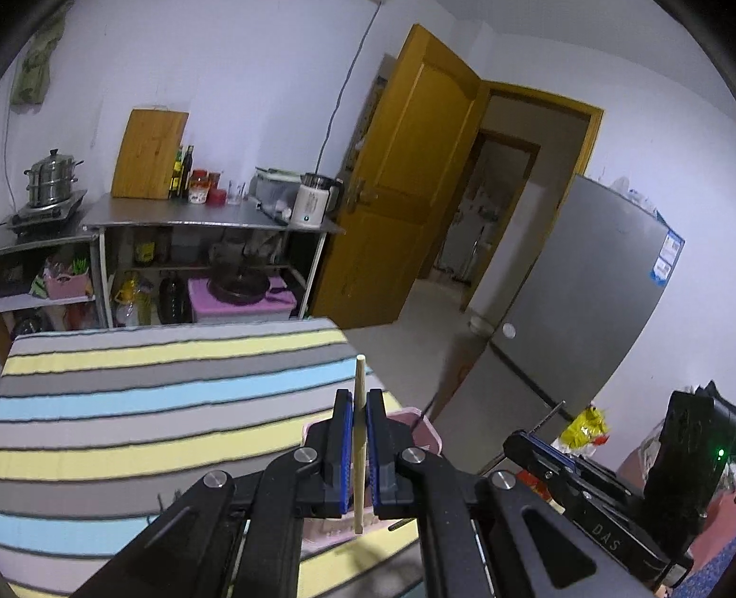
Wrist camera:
**Question:** Please estimate how far the striped tablecloth @ 151,417 lies from the pink utensil holder @ 423,428. I need it in feet. Answer in JSON.
**Answer:** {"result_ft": 1.2}

**Question:** Based on this photo, what's the distance between the wooden chopstick @ 359,417 and the spot at pixel 462,364, in feet? Answer in JSON.
**Answer:** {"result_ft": 7.2}

**Question:** Report the depth value at the wooden chopstick @ 359,417. I need it in feet. Answer in JSON.
**Answer:** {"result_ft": 0.4}

**Question:** Estimate how far from the lens the striped tablecloth @ 151,417 is. I need it in feet. Answer in JSON.
**Answer:** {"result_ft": 1.0}

**Question:** what is distance of the spot at pixel 200,295 to the camera
I need it in feet. Answer in JSON.
**Answer:** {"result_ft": 4.0}

**Question:** Distance from camera: which is greater, the pink utensil holder @ 423,428 or the spot at pixel 522,359? Answer in JSON.
**Answer:** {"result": "spot at pixel 522,359"}

